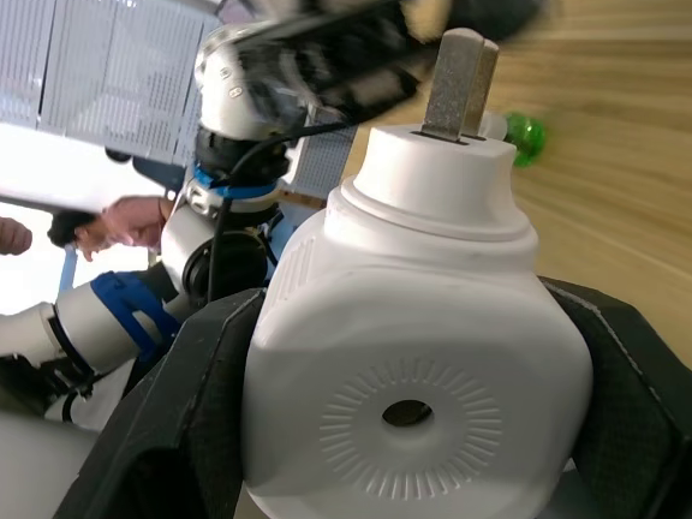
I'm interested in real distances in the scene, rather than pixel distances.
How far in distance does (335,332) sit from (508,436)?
0.034 meters

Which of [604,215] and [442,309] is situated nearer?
[442,309]

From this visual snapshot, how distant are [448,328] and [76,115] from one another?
4.947ft

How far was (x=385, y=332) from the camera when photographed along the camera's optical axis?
2.71 inches

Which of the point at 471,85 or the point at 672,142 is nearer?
the point at 471,85

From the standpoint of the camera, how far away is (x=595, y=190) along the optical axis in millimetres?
357

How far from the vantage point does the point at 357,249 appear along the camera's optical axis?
2.93 inches

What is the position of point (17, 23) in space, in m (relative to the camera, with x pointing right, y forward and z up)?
(-0.820, 1.166, 0.590)

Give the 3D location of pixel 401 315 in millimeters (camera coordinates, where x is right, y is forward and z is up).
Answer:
(8, 68, -8)

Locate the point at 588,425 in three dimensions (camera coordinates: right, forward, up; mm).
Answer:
(40, 77, -28)

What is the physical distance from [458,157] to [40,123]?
1528 millimetres

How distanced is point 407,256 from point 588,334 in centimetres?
3.4

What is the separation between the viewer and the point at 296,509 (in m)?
0.081

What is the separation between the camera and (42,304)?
0.343 meters

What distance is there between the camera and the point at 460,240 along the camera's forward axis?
0.070m

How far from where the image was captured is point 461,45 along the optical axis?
7.4 centimetres

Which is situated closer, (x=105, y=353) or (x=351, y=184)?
(x=351, y=184)

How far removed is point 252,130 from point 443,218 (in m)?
0.272

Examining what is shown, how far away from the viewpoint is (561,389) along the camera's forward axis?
2.79 inches

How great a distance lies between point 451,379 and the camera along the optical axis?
72mm
